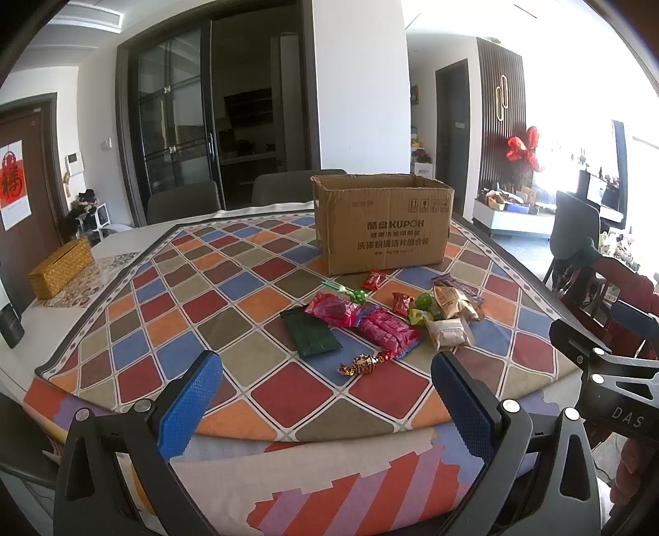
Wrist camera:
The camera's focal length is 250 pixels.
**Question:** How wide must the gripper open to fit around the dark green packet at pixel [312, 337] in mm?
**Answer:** 46 mm

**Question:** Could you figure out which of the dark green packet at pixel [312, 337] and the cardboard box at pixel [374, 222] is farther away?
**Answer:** the cardboard box

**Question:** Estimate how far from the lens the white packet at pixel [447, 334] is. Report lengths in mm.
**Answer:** 273 mm

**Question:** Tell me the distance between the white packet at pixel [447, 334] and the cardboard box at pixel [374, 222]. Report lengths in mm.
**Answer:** 206 mm

